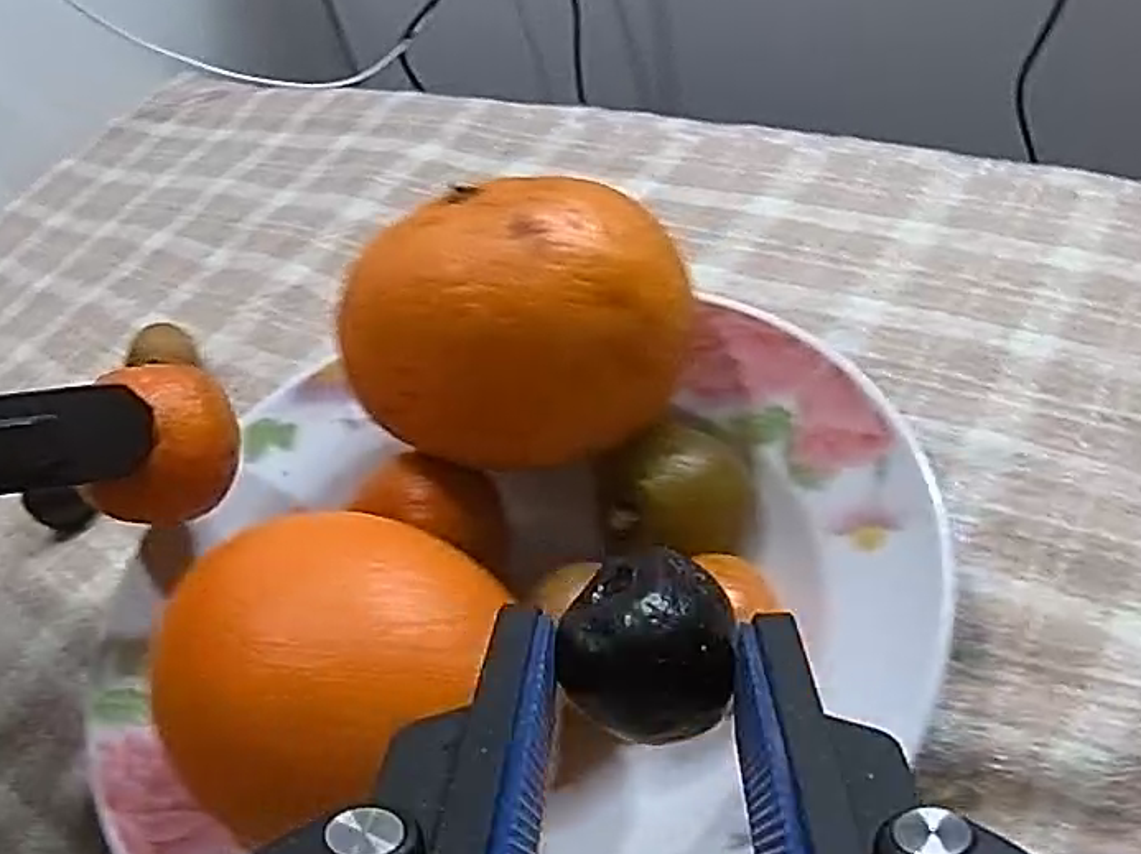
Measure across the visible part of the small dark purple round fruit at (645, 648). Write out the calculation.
True size ≈ 2.5 cm
Edge pixels: (645, 550), (645, 742)
Size in the image = 742 - 550 = 192 px
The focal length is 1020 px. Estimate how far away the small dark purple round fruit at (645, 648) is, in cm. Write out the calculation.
Depth = focal length · true size / size in the image = 1020 · 2.5 / 192 = 13.3 cm
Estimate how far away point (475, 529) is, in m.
0.206
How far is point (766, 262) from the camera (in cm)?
29.8
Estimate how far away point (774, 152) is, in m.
0.341
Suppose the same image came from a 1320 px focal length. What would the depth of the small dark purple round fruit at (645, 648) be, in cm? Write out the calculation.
Depth = focal length · true size / size in the image = 1320 · 2.5 / 192 = 17.2 cm
